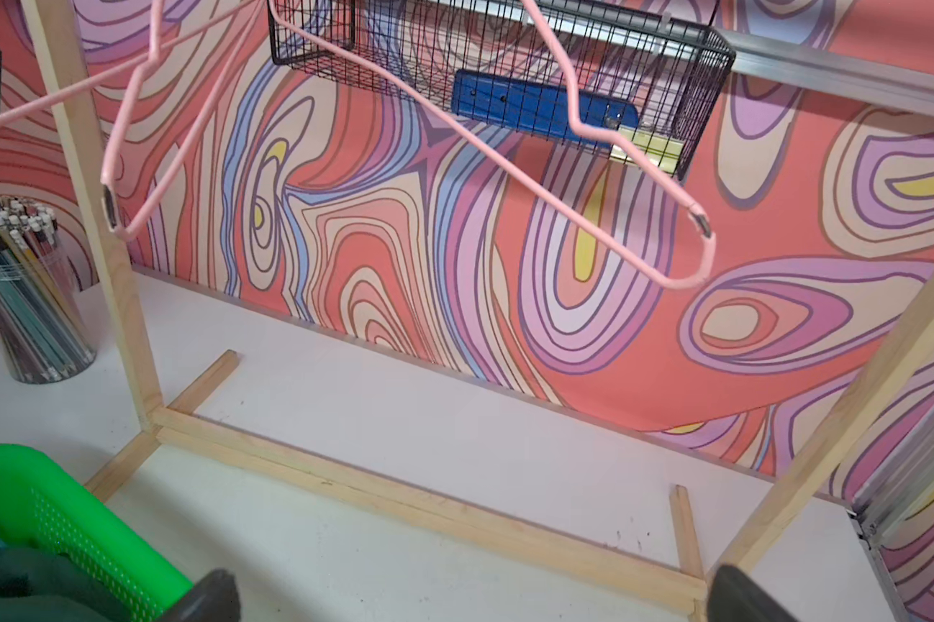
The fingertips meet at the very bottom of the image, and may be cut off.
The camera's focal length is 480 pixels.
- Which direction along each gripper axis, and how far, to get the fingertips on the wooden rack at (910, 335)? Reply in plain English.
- The gripper should go 26.7cm to the right, 5.7cm down and 20.8cm forward.
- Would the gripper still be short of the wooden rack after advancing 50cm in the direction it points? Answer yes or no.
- No
